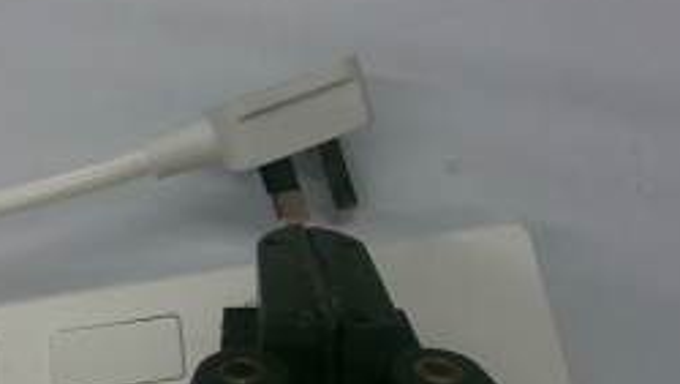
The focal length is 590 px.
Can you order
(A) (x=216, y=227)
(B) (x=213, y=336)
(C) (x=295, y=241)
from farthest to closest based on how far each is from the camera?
(A) (x=216, y=227) > (B) (x=213, y=336) > (C) (x=295, y=241)

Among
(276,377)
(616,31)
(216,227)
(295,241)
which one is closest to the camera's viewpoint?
(276,377)

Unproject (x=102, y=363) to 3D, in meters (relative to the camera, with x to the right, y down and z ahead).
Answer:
(-0.051, 0.037, 0.120)

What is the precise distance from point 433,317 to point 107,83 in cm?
11.6

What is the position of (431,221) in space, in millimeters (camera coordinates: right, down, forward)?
(23, 8, 159)

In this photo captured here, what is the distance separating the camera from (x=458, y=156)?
0.542 feet

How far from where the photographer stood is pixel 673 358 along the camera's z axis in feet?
0.488

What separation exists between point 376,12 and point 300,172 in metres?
0.055

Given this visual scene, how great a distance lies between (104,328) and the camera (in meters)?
0.122

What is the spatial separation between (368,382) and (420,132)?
4.03 inches

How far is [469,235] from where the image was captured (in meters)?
0.132

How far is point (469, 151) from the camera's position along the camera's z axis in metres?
0.166

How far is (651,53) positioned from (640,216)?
0.047 metres

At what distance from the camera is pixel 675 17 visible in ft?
0.590

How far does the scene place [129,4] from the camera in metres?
0.181

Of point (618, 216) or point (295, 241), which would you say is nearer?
point (295, 241)

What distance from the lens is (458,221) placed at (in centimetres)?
15.9

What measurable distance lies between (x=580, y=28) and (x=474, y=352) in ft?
0.337

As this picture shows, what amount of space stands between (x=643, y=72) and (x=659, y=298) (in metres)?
0.061

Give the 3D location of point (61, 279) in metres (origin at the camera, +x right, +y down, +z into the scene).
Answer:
(-0.076, 0.023, 0.151)

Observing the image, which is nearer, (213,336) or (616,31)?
(213,336)

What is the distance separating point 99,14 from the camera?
0.180 metres

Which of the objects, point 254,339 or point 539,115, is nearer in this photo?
point 254,339
